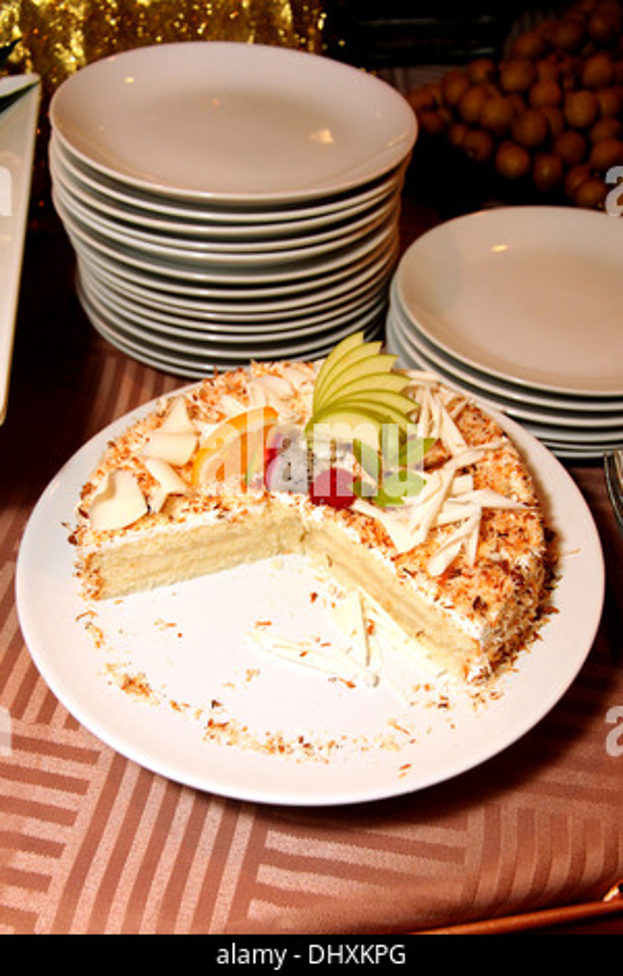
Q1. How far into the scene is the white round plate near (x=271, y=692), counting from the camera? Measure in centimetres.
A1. 72.4 centimetres.

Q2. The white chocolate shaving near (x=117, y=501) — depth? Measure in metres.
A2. 0.774 metres.

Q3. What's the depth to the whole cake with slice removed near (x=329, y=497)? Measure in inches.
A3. 31.3 inches.

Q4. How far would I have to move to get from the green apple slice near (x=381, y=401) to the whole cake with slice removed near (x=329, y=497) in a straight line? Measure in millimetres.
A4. 60 millimetres.

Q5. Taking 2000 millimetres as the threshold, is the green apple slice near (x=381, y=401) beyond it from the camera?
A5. Nope.

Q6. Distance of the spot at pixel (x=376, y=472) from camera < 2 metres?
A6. Yep.

